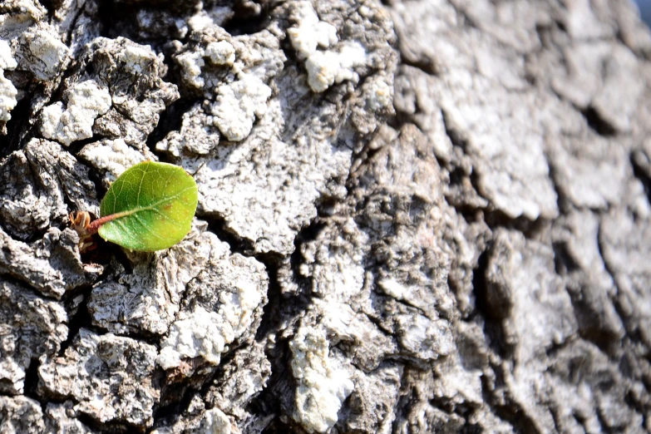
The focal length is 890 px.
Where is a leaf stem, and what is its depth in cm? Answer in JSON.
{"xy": [103, 220], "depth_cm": 18.9}
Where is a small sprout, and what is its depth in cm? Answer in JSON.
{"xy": [143, 209], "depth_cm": 19.0}
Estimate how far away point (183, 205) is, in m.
0.19
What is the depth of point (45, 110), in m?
0.20
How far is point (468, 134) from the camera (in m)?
0.26
